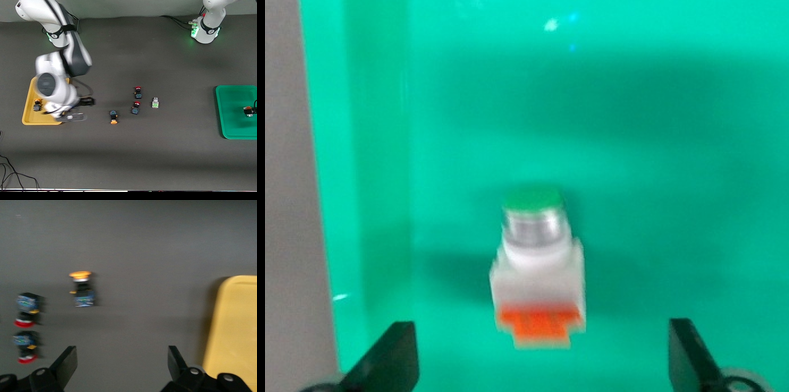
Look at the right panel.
> Is the fingertip distance to the grey orange-marked button at x=537, y=264 shorter than 5.7 centimeters?
Yes.
